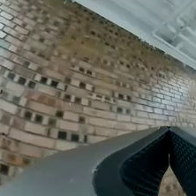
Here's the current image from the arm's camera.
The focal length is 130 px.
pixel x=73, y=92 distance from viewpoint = 0.990 m
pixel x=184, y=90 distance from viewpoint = 1.538 m
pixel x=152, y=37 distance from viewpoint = 1.676 m
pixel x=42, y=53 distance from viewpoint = 1.000 m
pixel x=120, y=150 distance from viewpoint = 0.085 m
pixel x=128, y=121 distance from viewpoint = 1.055 m
